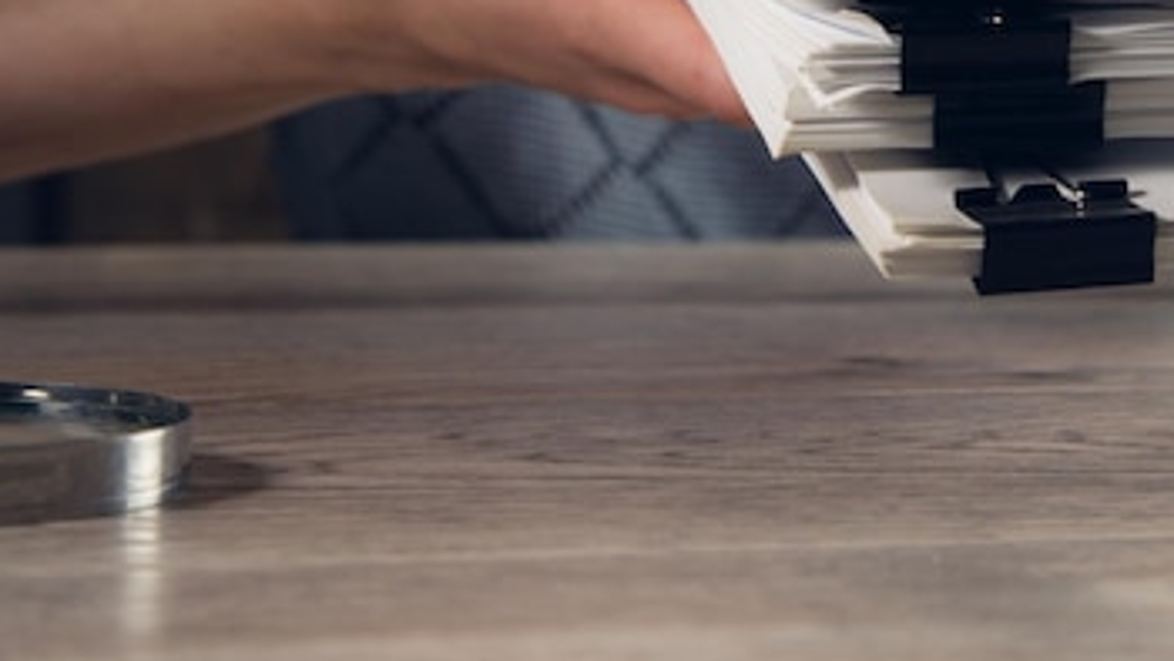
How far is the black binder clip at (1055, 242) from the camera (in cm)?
107.2
